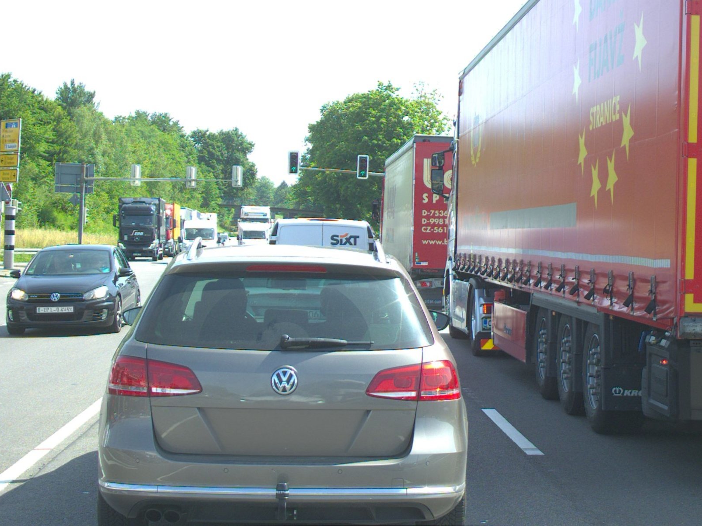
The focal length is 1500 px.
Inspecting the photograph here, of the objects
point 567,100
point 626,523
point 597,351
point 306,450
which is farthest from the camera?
point 567,100

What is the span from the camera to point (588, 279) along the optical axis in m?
12.0

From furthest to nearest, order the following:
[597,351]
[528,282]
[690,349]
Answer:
[528,282] → [597,351] → [690,349]

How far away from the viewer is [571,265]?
13.1m

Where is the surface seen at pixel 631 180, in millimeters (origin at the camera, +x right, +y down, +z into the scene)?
(1976, -578, 10590)

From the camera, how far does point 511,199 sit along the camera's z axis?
56.7 ft

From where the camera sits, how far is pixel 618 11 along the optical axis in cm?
1128

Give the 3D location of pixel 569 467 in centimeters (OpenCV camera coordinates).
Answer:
(148, 138, 1019)

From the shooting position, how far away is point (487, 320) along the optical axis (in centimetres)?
2032

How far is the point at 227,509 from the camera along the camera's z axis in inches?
248

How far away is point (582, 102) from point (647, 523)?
5.27 metres

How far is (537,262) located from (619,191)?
436 centimetres

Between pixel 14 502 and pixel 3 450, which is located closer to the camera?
pixel 14 502

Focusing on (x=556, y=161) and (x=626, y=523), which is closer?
(x=626, y=523)

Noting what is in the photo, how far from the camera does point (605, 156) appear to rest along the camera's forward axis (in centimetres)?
1158

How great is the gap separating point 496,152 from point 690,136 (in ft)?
33.6

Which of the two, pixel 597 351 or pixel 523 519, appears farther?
pixel 597 351

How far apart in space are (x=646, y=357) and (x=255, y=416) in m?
5.42

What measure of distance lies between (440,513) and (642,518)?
2.34 m

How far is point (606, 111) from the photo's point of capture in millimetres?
11545

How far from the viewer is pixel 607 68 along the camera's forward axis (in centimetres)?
1144

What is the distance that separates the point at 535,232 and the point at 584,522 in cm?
734

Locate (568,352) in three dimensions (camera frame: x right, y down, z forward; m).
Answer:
(1.99, 0.81, 13.75)
